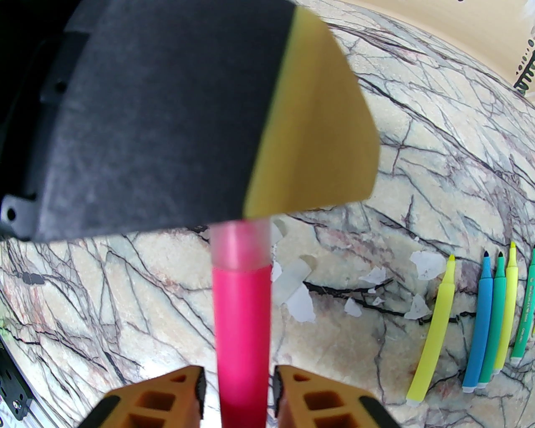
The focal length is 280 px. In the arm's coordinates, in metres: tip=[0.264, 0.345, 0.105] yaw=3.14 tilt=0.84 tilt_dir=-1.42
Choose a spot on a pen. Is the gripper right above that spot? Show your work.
Pen: at (242, 317)
Going straight down, the gripper lands at: (247, 356)
Gap right in the picture ≈ 0.003 m
Gap up in the picture ≈ 0.015 m
Picture right, in the arm's axes = (cos(yaw), sin(yaw)) = (cos(3.14), sin(3.14)) = (-1.000, 0.002)
Picture up, in the arm's axes = (-sin(yaw), cos(yaw)) = (-0.002, -1.000)
Move = gap right × picture right + gap up × picture up = 0.003 × (-1.000, 0.002) + 0.015 × (-0.002, -1.000) = (-0.003, -0.015) m
Goal = tip + move = (0.264, 0.345) + (-0.003, -0.015) = (0.261, 0.330) m
Length of the move = √((-0.003)² + (-0.015)²) = 0.015 m
Lined up (within 0.02 m)? 0.015 < 0.02, so yes
